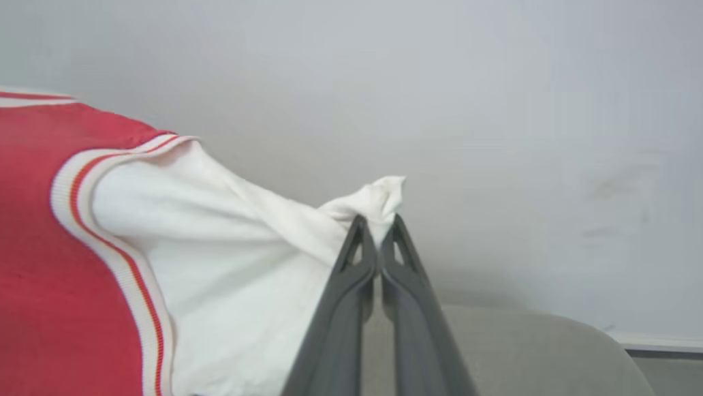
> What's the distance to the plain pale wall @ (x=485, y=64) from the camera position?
0.359 m.
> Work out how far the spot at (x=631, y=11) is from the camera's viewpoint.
0.306 m.
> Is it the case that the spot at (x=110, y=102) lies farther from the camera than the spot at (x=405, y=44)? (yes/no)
Yes.
